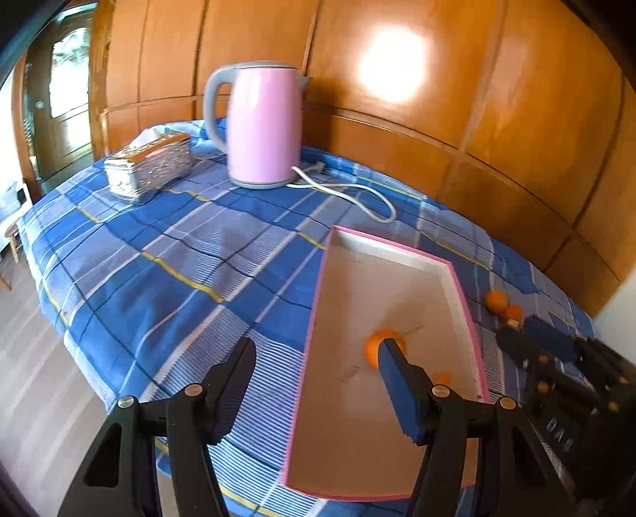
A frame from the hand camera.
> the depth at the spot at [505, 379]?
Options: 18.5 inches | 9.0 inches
9.0 inches
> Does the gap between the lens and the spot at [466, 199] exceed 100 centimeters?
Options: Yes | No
No
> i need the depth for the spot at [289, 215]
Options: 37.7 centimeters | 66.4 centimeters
37.7 centimeters
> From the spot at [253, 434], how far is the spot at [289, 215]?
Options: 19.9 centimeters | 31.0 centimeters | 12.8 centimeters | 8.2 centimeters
31.0 centimeters
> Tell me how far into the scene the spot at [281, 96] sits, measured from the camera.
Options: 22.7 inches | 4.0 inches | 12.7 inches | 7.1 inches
12.7 inches
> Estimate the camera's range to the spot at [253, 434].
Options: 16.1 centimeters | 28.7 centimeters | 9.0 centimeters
16.1 centimeters
